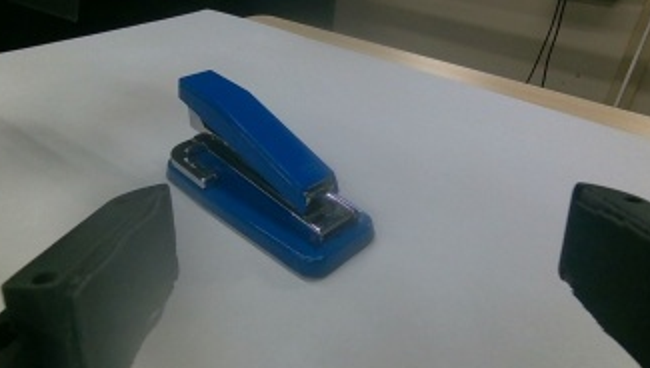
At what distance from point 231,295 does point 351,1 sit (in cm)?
158.9

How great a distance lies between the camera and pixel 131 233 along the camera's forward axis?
0.074 meters

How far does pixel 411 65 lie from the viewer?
0.508 meters

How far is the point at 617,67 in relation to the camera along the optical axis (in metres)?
1.241

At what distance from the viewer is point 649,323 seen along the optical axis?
2.51 inches

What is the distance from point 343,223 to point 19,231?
17.0 centimetres

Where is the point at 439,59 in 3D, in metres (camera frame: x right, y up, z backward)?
(0.400, 0.439, -1.511)

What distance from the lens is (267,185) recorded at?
22.5 centimetres

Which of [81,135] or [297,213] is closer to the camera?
[297,213]

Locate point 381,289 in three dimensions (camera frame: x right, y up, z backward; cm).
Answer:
(2.6, -4.8, -20.0)

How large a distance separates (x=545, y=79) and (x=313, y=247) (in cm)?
140.5

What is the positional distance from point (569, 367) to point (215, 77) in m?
0.225

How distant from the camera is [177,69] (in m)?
0.424

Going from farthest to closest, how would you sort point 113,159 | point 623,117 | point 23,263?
1. point 623,117
2. point 113,159
3. point 23,263

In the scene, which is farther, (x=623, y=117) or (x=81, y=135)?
(x=623, y=117)

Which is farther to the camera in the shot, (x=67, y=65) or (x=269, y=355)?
(x=67, y=65)

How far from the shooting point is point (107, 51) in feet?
1.529

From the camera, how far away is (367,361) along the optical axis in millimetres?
170

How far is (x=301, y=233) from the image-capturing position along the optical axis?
8.30 inches

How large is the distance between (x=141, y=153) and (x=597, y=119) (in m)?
0.393

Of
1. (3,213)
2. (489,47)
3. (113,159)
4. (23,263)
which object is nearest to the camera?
(23,263)

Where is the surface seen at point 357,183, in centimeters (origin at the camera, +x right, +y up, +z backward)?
(2.0, 0.1, -26.8)

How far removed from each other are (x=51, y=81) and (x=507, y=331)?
422 millimetres
